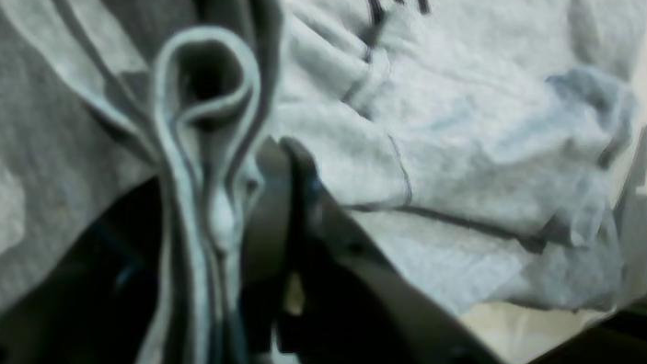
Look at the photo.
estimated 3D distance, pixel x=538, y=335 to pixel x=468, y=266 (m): 0.143
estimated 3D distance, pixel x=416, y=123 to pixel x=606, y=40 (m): 0.152
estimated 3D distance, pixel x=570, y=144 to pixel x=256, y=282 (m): 0.222
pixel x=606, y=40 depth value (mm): 309
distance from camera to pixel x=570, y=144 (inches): 10.6
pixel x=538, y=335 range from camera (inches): 15.1
